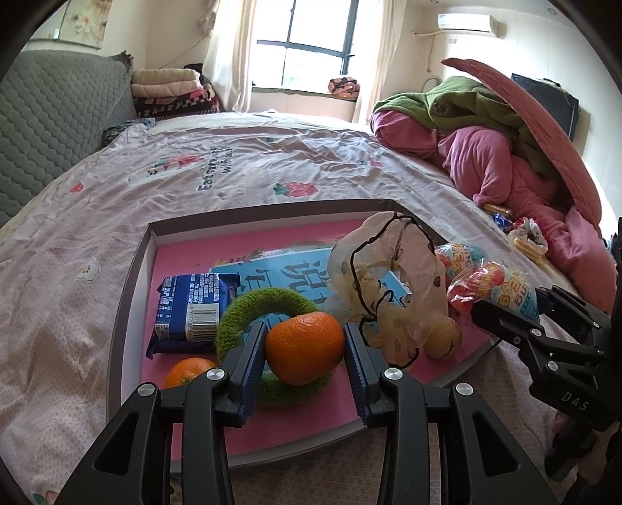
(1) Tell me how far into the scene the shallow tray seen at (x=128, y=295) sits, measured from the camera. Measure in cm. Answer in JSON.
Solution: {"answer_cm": 14.3}
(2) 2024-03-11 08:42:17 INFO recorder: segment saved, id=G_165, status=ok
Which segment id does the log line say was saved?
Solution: G_165
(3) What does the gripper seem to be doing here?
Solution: It seems to be picking up or placing an orange fruit in the pink-lined container.
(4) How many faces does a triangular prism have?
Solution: Five faces
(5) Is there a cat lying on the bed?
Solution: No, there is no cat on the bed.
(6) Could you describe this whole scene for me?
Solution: A bedroom is seen from a bed with a pale floral sheet, where a shallow pink-lined container holds fruit, packets and small soft items. Black gripper jaws reach in from the bottom of the view. Behind are a bright window with curtains, folded bedding and a heap of pink and green blankets.
